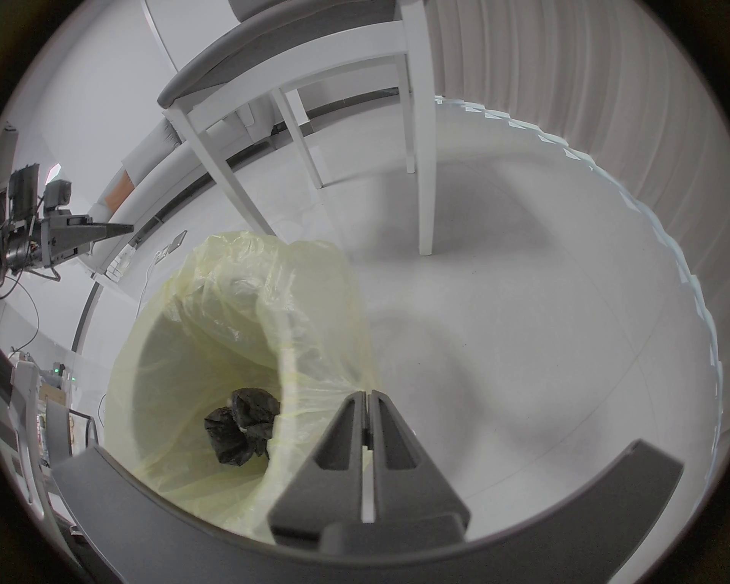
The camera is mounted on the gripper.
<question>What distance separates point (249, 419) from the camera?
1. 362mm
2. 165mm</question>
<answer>2. 165mm</answer>
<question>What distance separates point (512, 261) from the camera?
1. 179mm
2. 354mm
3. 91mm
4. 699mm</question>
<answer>2. 354mm</answer>
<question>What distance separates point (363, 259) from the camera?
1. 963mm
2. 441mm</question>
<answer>2. 441mm</answer>
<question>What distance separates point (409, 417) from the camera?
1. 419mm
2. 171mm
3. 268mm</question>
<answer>3. 268mm</answer>
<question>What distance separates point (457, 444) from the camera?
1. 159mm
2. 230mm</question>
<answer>2. 230mm</answer>
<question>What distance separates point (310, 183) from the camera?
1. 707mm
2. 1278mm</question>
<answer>1. 707mm</answer>
